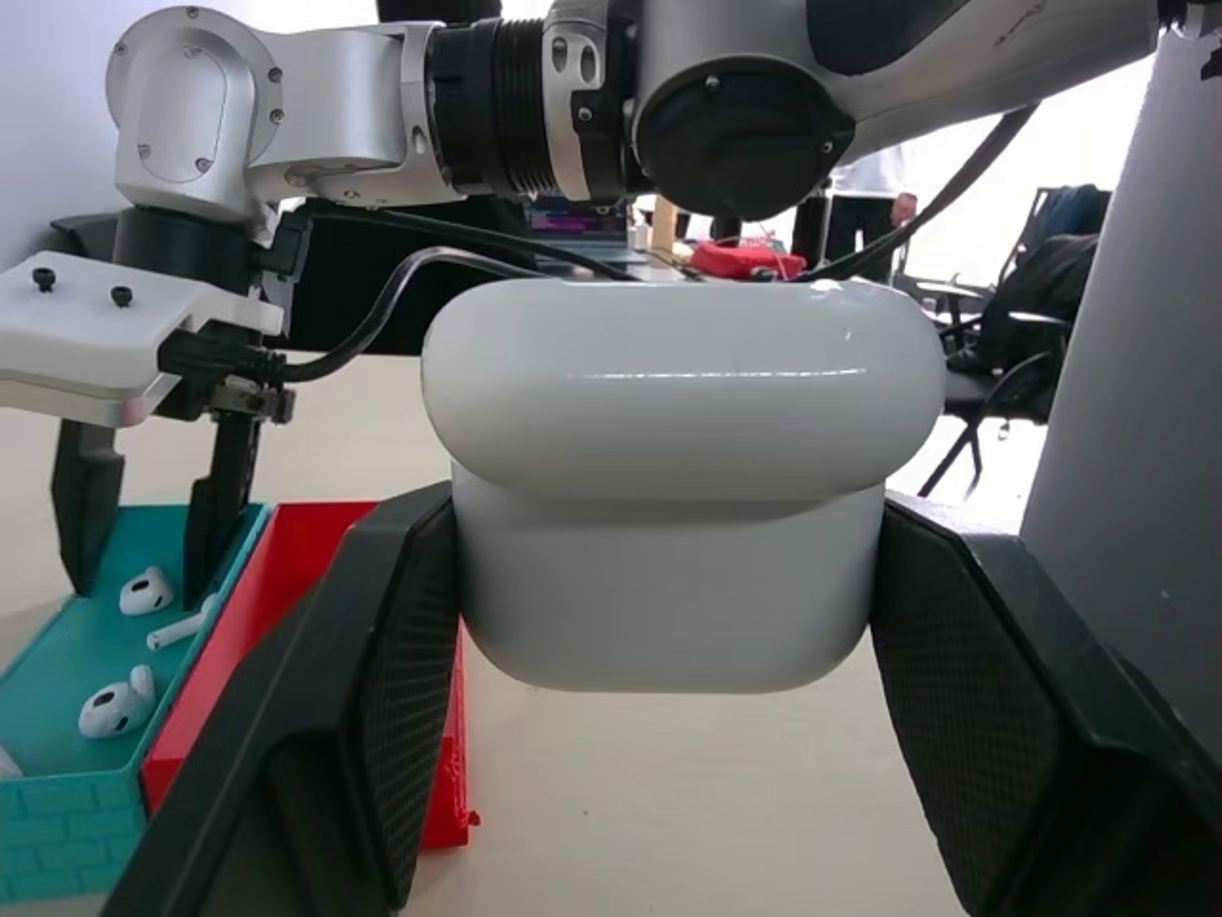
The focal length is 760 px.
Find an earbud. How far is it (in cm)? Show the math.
Location: (121, 707)
Edge pixels: (107, 688), (133, 728)
Apparent size = √((133 - 107)² + (728 - 688)²) = 48 px
True size ≈ 1.7 cm
Depth = focal length × true size / apparent size = 760 × 1.7 / 48 = 26.9 cm
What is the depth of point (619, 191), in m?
0.275
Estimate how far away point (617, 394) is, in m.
0.072
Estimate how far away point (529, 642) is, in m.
0.089
